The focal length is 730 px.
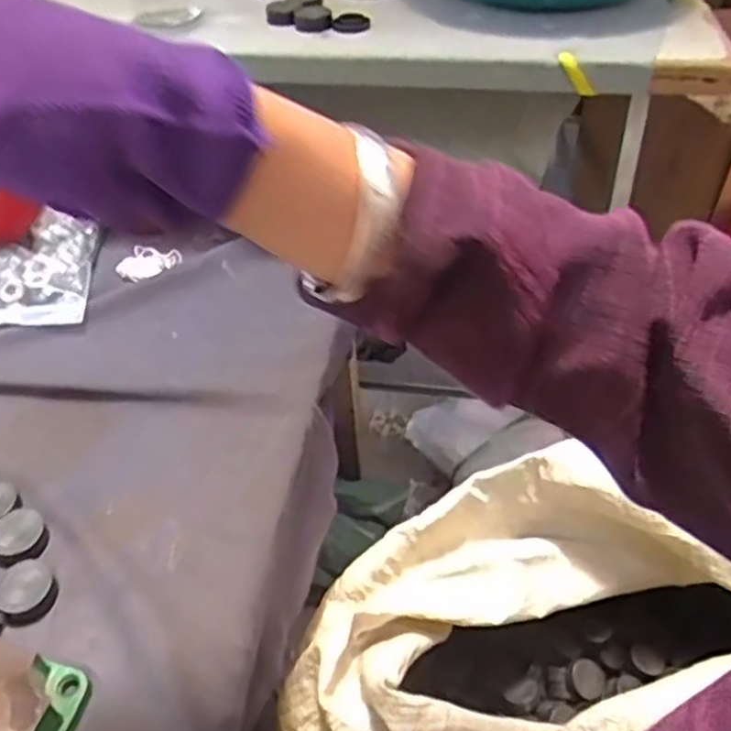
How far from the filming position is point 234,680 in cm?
41.2

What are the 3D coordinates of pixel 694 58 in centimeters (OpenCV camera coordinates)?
(25.0, -23.4, 54.3)

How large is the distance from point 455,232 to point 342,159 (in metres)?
0.044

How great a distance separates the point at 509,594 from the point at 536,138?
46.9 centimetres

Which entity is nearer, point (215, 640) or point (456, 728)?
point (215, 640)

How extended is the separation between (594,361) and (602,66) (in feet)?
1.171

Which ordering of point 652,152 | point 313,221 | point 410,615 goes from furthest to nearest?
1. point 652,152
2. point 410,615
3. point 313,221

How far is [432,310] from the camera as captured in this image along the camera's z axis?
264mm

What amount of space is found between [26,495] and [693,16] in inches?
25.52

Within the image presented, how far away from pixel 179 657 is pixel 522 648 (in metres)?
0.425

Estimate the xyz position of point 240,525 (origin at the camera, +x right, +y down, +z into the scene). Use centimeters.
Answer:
(-8.0, 10.1, 47.5)

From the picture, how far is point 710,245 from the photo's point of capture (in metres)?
0.278

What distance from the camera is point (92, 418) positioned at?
542 millimetres

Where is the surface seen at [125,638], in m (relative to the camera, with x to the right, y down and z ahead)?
(-0.135, 0.153, 0.423)

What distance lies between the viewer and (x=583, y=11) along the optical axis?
2.076ft

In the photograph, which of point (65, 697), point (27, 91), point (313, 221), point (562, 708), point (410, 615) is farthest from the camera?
point (562, 708)

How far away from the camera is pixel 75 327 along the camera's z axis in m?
0.615

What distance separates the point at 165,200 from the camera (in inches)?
8.31

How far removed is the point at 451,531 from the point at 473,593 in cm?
6.5

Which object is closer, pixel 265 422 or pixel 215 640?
pixel 215 640

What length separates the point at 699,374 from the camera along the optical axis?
10.55 inches

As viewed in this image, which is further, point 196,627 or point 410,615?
point 410,615

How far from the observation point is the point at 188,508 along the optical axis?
483mm
